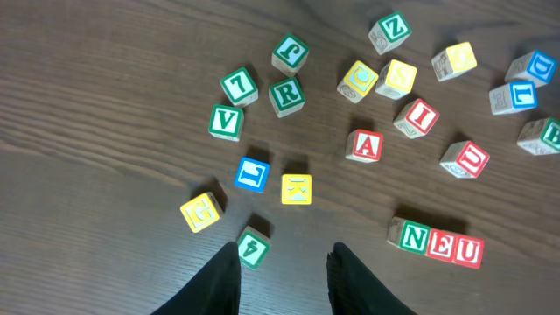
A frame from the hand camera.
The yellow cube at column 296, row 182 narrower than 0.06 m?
yes
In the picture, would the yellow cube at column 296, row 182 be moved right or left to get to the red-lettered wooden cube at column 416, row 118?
right
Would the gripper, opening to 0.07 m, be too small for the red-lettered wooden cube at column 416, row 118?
no
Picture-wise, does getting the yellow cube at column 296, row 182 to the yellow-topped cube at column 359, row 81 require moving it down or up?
up
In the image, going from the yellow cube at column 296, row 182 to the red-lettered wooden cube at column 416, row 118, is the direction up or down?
up
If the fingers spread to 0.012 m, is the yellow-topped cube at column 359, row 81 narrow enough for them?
no
